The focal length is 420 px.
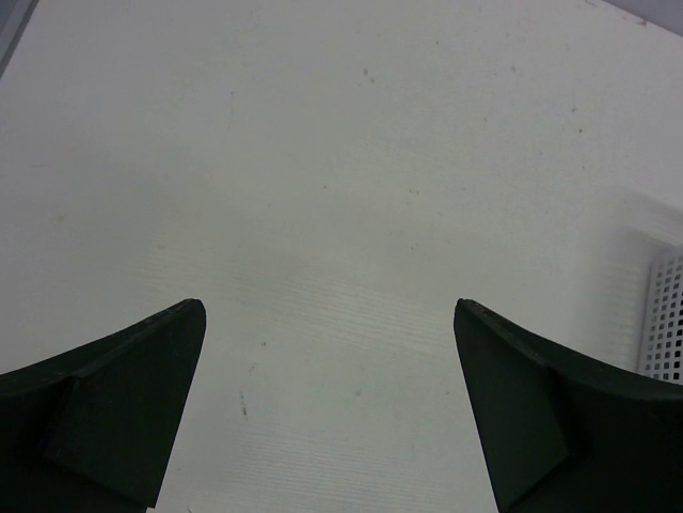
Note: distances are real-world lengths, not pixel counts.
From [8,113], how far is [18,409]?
37.9cm

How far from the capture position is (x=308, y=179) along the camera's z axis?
1.274 ft

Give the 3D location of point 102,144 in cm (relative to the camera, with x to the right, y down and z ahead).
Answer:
(-20.4, -9.9, 34.9)

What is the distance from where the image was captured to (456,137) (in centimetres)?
43.9

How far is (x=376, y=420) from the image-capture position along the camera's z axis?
356 mm

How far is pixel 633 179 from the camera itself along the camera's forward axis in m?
0.489

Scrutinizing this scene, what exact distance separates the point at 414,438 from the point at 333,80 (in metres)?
0.347

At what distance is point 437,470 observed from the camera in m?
0.360

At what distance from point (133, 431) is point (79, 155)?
1.061 ft

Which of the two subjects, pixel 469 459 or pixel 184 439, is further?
pixel 469 459

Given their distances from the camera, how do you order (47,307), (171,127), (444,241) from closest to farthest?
(47,307), (171,127), (444,241)

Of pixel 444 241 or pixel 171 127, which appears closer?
pixel 171 127

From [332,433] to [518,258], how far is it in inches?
9.91

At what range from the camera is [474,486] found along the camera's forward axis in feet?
1.193

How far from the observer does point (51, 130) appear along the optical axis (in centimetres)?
34.2

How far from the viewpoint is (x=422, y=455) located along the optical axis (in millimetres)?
359

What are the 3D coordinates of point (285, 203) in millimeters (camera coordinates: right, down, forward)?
(-53, -53, 378)
